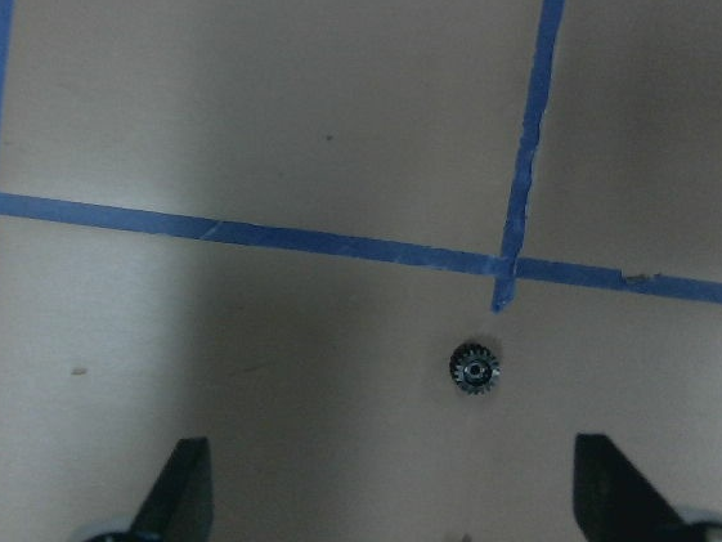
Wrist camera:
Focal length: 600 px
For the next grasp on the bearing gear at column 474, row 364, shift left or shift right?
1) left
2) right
2
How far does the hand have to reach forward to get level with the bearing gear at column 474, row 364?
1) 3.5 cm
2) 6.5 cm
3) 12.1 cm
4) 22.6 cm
3
